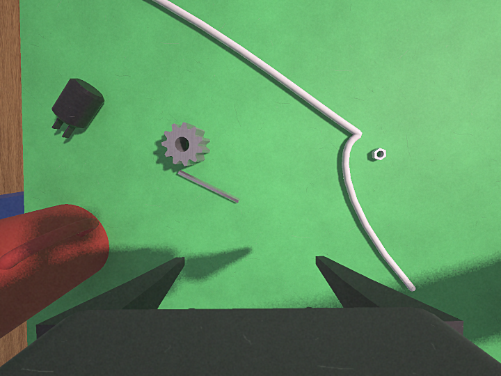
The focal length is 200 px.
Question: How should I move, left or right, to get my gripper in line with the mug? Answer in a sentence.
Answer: From the hand's current position, the mug is to the left.

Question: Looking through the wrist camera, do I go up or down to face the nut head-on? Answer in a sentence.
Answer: To line up on the nut, the camera view shows the gripper should go up.

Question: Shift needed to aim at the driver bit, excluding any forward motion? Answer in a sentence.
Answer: To line the gripper up with the driver bit, it should move 4.1 centimetres left and 5.0 centimetres up.

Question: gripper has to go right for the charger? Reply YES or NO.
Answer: NO

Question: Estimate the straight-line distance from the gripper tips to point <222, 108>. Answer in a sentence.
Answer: From the fingertips, the distance to point <222, 108> comes to 14.0 centimetres.

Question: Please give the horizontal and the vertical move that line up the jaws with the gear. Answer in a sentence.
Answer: To aim the arm at the gear, jog it 6.6 centimetres left and 9.1 centimetres up.

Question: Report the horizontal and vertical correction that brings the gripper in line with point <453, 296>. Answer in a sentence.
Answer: For the TCP to aim directly at point <453, 296>, the required in-plane correction is 20.4 centimetres right and 6.0 centimetres down.

